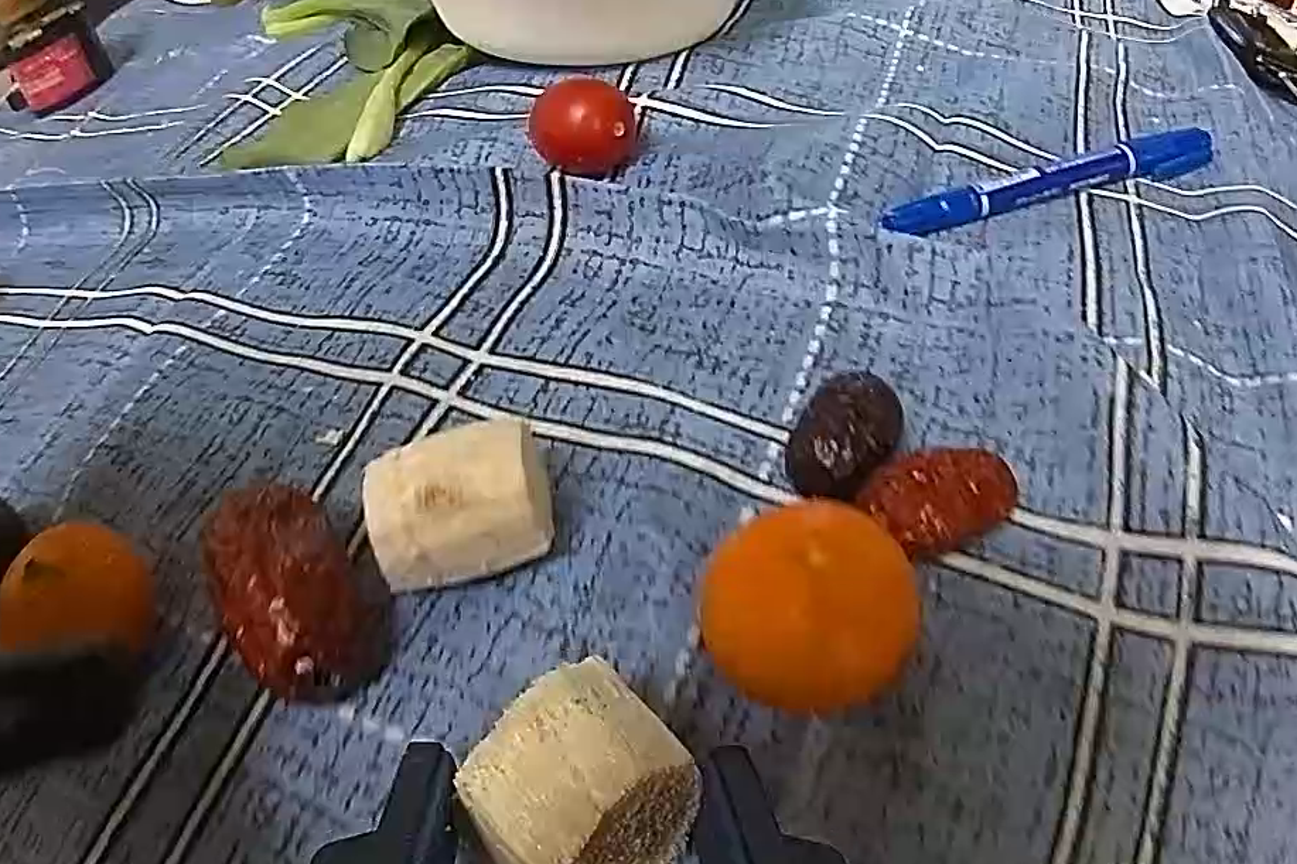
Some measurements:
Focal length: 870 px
Using depth, how far is the tangerine at (805, 596) from the white bowl at (522, 3)?
=> 0.227 m
I'm about to grab the tangerine at (805, 596). How wide is it?
=> 0.033 m
The tangerine at (805, 596) or the white bowl: which one is farther away from the camera?
=> The white bowl
